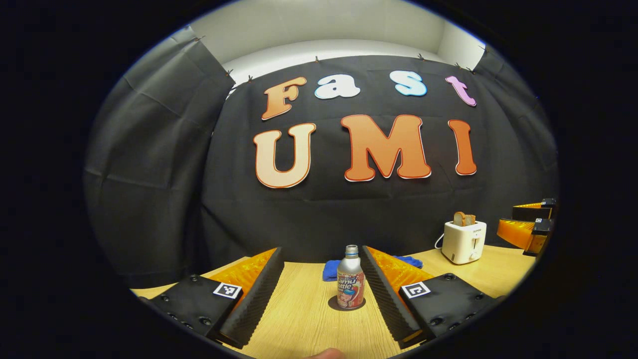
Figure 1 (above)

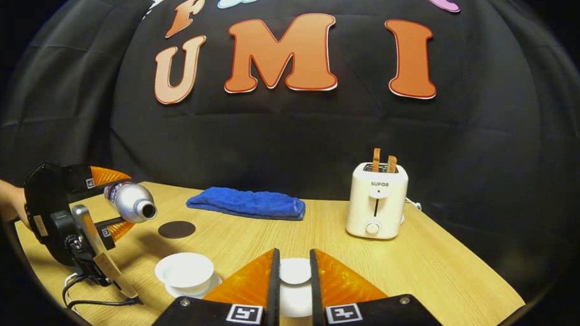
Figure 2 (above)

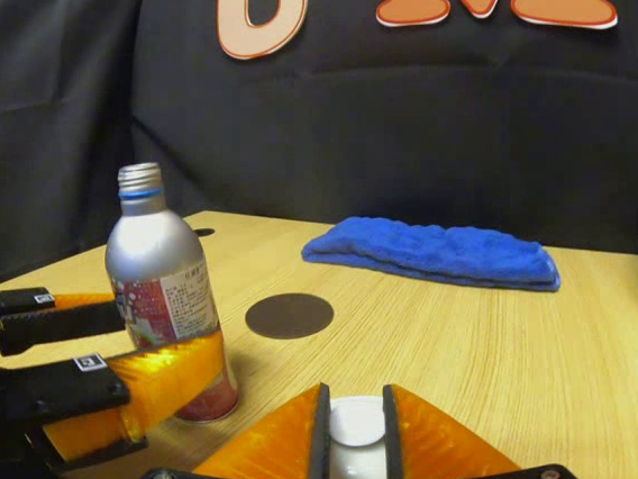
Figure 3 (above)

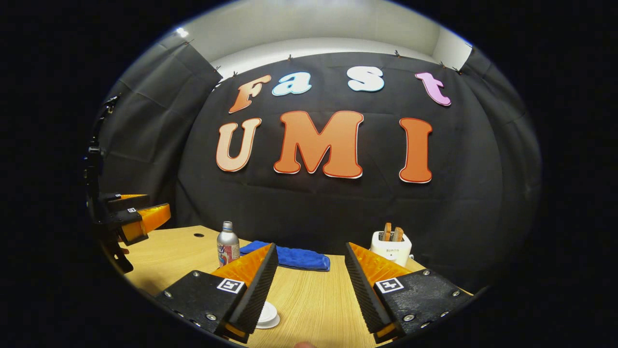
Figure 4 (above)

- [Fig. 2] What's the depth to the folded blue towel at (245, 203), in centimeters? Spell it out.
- fifty-eight centimetres
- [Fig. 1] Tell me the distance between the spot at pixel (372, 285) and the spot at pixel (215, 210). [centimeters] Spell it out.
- seventy-six centimetres
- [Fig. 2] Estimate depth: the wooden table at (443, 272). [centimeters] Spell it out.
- twenty-two centimetres
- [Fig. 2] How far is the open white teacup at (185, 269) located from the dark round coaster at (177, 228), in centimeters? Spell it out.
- twenty-six centimetres
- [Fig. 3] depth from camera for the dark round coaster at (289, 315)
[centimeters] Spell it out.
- thirty-nine centimetres
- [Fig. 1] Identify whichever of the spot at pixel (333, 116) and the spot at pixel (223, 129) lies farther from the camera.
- the spot at pixel (223, 129)
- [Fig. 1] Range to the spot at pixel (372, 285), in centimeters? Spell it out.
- ten centimetres
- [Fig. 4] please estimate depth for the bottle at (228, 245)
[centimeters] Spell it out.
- thirty-two centimetres
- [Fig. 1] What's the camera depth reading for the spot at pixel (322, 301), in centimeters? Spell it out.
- thirty-one centimetres
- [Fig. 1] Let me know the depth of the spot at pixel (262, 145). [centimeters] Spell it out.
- seventy centimetres
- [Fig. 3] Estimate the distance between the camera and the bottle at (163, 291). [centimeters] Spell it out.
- nineteen centimetres
